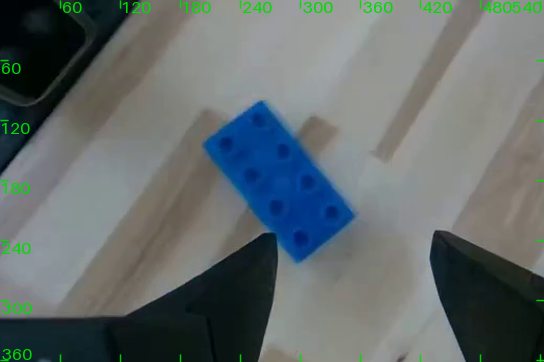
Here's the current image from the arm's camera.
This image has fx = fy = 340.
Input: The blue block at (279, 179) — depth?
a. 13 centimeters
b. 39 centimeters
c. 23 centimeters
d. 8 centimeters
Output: a
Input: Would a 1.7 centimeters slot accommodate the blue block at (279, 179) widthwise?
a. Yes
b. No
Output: b
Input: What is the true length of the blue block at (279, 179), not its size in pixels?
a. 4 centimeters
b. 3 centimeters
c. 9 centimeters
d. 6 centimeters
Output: d
